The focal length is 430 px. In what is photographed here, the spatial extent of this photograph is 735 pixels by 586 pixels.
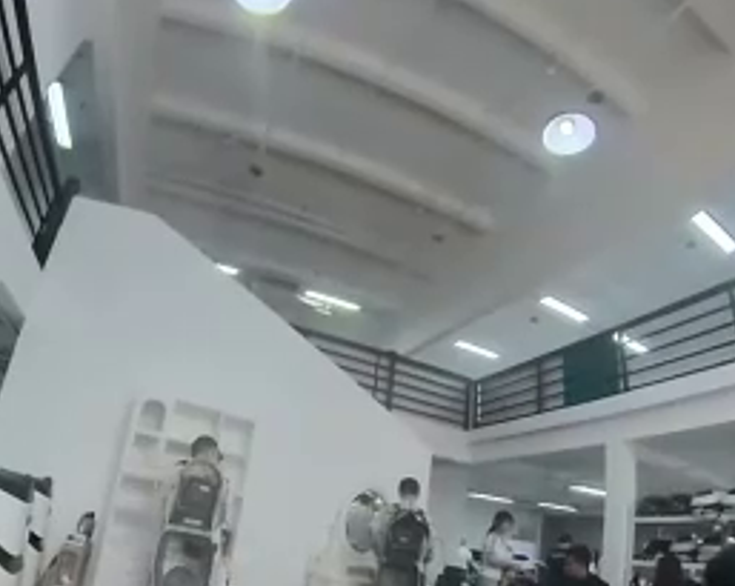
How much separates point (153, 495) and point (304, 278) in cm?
724.7

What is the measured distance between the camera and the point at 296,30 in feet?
17.721

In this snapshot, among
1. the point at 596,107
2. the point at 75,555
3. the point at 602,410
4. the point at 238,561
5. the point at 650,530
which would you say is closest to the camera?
the point at 75,555

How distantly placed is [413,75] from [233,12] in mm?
2456

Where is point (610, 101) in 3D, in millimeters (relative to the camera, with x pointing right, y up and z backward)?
(3286, 2627, -5717)

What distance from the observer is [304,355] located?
4231mm

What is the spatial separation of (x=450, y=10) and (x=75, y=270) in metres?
5.130

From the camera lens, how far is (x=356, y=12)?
5.221m

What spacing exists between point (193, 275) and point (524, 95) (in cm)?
502.9

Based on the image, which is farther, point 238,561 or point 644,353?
point 644,353

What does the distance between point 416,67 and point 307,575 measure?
20.335 ft

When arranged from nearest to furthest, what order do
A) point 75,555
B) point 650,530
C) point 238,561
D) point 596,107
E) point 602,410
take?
point 75,555 < point 238,561 < point 650,530 < point 602,410 < point 596,107

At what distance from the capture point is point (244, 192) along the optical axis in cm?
770.8

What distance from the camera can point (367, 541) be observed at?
363.9 centimetres

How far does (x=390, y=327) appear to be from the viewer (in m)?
10.285

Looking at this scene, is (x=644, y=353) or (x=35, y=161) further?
(x=644, y=353)

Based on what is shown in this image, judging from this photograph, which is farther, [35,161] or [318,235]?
[318,235]

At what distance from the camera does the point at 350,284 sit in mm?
9824

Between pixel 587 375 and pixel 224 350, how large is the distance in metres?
4.517

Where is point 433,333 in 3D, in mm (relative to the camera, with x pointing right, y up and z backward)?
(1405, -823, -9401)

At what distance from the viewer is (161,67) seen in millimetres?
5732

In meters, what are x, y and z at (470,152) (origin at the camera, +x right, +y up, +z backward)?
(1.621, 2.188, -6.998)

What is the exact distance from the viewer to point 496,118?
6.426 metres
